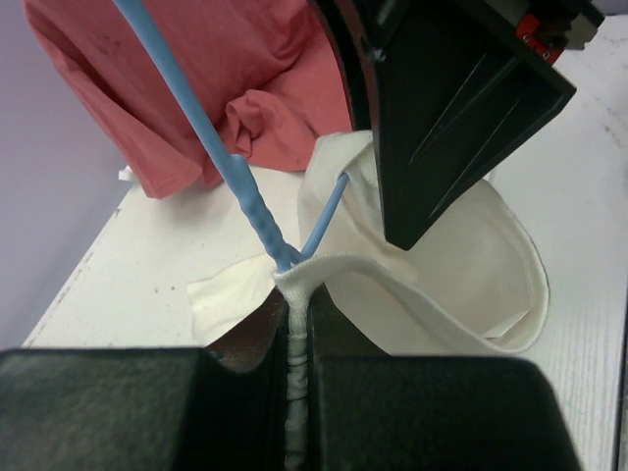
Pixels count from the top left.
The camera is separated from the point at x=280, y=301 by 4.5 inches.
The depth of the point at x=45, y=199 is 22.7 inches.
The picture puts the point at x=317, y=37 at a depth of 26.5 inches.
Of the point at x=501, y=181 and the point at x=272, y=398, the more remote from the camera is the point at x=501, y=181.
